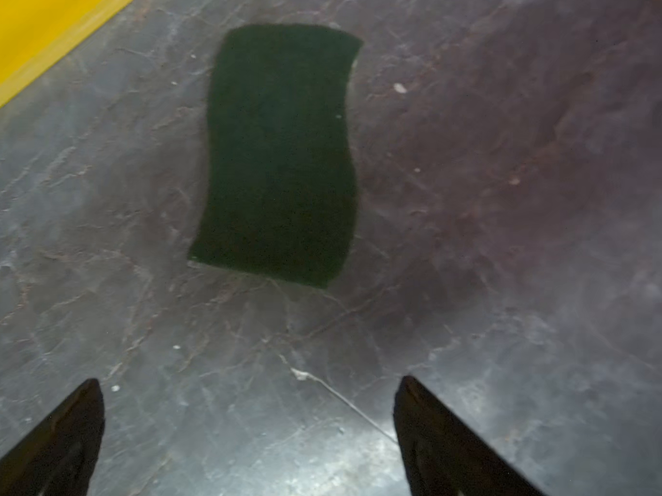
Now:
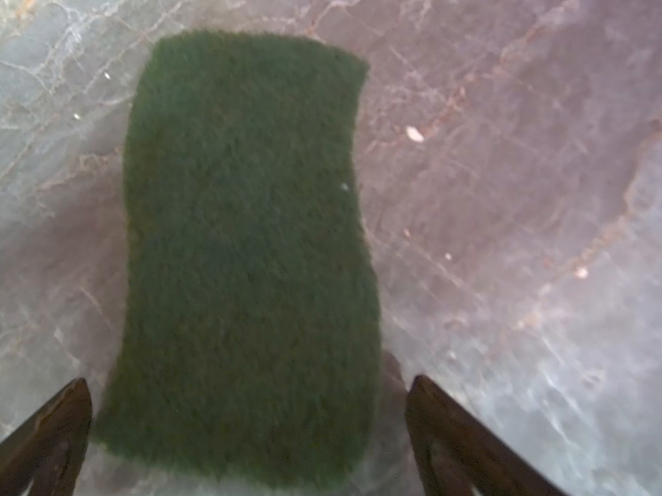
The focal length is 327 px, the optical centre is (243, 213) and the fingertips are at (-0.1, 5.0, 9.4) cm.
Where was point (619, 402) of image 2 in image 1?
[532, 266]
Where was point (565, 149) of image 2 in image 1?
[512, 96]
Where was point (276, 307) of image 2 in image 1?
[292, 184]
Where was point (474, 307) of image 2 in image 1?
[433, 203]
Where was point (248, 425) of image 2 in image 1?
[274, 245]
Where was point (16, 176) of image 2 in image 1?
[138, 121]
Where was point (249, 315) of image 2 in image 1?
[276, 188]
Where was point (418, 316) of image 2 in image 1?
[392, 208]
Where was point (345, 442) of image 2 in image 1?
[329, 261]
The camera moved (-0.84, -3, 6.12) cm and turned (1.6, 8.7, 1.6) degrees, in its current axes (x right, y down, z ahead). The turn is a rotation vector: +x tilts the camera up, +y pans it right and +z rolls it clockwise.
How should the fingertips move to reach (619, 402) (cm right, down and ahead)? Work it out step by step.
Match in image 1: (532, 266)
Lens distortion: small
With the camera's turn undone = (532, 266) rotated by (-1.6, -8.7, -1.6) degrees = (456, 262)
Parallax in x = 456 − 619 = -163 px
Pixels from centre = 456 − 243 = 213 px
Depth = (focal length × move right − pixels from centre × move ahead) ÷ parallax = (327 × (-0.84) − 213 × 6.12) ÷ (-163) = (-274.68 − 1303.56) ÷ (-163) = -1578.24 ÷ (-163) = 9.7 cm
Right of the camera ≈ 11.2 cm
Down from the camera ≈ 5.3 cm
From the fingertips = (right, down, depth) − fingertips = (11.2, 5.3, 9.7) − (-0.1, 5.0, 9.4) = (11.3, 0.3, 0.3) cm
If I closed now, would that point be between the fingertips? no
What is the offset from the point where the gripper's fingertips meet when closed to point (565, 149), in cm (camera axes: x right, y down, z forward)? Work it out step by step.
Match in image 1: (512, 96)
Lens distortion: small
With the camera's turn undone = (512, 96) rotated by (-1.6, -8.7, -1.6) degrees = (433, 111)
Parallax in x = 433 − 565 = -132 px
Pixels from centre = 433 − 243 = 190 px
Depth = (focal length × move right − pixels from centre × move ahead) ÷ parallax = (327 × (-0.84) − 190 × 6.12) ÷ (-132) = (-274.68 − 1162.8) ÷ (-132) = -1437.48 ÷ (-132) = 10.9 cm
Right of the camera = (x − centre x) × depth ÷ focal length = (565 − 243) × 10.9 ÷ 327 = 10.7 cm
Down from the camera = (y − centre y) × depth ÷ focal length = (149 − 213) × 10.9 ÷ 327 = -2.1 cm
From the fingertips = (right, down, depth) − fingertips = (10.7, -2.1, 10.9) − (-0.1, 5.0, 9.4) = (10.8, -7.1, 1.5) cm
If I closed now, would that point be between the fingertips? no
